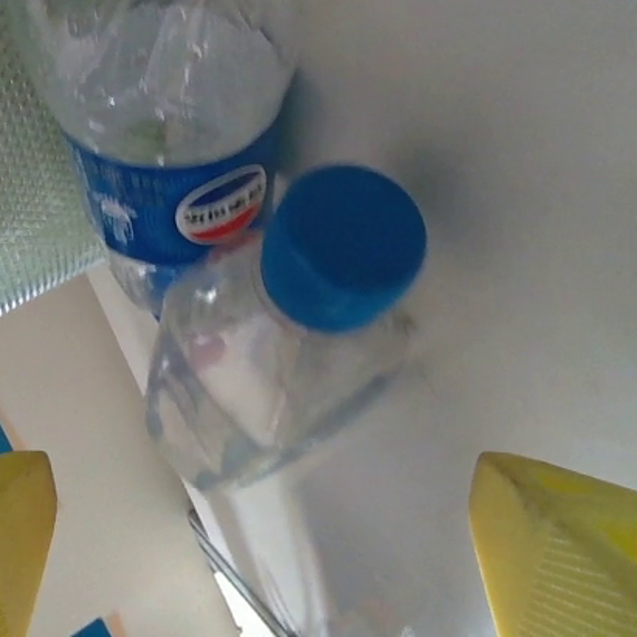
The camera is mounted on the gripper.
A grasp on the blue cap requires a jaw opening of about 1 in.
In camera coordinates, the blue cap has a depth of 4 in.
